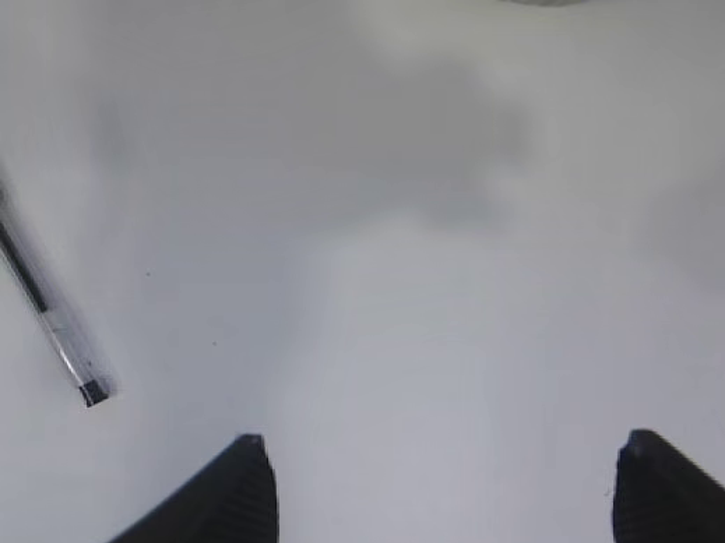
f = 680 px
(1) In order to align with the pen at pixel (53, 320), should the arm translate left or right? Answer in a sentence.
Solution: The lateral correction needed for the pen at pixel (53, 320) is to the left.
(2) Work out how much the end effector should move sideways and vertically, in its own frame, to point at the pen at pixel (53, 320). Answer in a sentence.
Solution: To center the pen at pixel (53, 320) on the tool axis, the gripper moves 14.6 cm left and 4.0 cm down.
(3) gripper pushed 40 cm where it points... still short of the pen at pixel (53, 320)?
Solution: no
